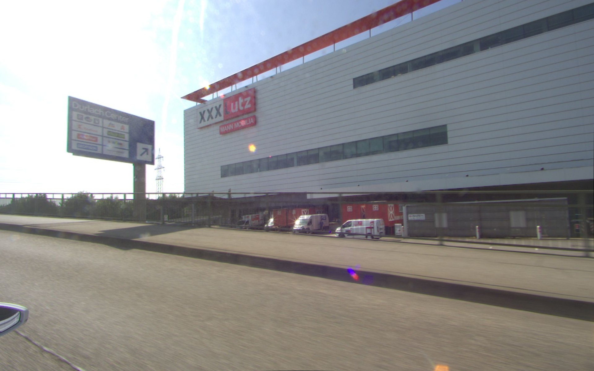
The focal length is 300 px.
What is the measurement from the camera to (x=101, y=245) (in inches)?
329

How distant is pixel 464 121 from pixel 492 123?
2.97 m

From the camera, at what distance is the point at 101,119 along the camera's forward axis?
11946 mm

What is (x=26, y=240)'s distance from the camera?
30.1ft

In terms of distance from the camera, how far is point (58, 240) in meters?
9.20

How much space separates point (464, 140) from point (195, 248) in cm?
3863

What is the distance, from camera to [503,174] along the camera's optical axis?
3061 centimetres

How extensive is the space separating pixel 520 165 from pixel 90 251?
132 ft

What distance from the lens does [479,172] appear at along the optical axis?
3614cm

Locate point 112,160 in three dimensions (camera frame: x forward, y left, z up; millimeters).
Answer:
(12645, 7712, 1230)

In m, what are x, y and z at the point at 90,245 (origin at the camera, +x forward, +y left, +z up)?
(8.42, 5.74, -1.45)

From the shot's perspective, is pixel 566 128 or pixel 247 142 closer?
pixel 566 128

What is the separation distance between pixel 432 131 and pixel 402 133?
12.4 feet

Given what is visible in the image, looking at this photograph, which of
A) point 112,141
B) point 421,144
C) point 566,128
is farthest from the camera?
point 421,144

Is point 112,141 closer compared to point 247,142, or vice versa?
point 112,141

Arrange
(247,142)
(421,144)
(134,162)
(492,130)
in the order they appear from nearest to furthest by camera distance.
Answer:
1. (134,162)
2. (492,130)
3. (421,144)
4. (247,142)

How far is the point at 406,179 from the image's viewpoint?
135ft

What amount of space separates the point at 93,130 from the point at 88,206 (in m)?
4.67

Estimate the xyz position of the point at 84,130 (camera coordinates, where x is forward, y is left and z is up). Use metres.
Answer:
(11.40, 7.97, 2.17)

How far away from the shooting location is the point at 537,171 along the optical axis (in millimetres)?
29008

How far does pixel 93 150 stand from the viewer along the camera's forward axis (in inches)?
457

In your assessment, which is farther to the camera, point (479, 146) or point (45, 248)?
point (479, 146)

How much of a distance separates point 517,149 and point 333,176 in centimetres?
2370
